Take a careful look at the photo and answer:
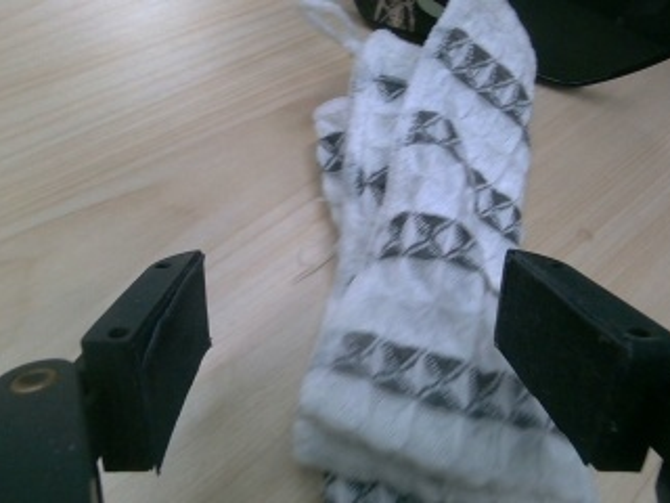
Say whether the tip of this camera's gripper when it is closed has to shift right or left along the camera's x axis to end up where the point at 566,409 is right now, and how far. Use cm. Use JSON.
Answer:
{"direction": "right", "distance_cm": 3.6}

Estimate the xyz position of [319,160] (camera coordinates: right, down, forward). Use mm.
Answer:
(-6, -35, 176)

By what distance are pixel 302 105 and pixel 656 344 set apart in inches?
6.08

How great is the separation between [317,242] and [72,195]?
87mm

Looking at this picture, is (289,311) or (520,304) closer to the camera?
(520,304)

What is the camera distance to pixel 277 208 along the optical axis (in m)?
0.17

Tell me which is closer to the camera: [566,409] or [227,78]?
[566,409]

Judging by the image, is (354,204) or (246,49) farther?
(246,49)

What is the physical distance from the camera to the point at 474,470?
11.3cm

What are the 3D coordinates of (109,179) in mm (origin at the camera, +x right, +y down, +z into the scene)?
(-81, -26, 158)

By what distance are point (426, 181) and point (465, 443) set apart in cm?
6.7

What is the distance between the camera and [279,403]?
13.7 centimetres

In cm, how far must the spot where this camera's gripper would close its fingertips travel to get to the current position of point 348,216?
4.5

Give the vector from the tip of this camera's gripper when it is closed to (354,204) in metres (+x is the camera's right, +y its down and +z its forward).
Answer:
(0.004, -0.023, 0.041)

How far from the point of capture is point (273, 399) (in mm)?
138

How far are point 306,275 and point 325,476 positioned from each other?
6.3cm

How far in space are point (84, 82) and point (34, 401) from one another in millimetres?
156

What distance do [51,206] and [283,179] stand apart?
0.08 m

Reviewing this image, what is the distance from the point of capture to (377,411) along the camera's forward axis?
0.315ft

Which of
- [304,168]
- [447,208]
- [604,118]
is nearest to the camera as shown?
[447,208]

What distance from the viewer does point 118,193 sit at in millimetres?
156

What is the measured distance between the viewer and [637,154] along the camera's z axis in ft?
0.69

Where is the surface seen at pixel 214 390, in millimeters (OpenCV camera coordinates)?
(-37, 42, 135)

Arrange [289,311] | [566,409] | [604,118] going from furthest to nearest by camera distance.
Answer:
[604,118]
[289,311]
[566,409]

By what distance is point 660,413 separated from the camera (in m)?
0.07

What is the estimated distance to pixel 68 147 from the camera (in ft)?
0.53

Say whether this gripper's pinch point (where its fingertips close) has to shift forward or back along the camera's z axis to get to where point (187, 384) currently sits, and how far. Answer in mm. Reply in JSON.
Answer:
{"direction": "back", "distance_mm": 29}
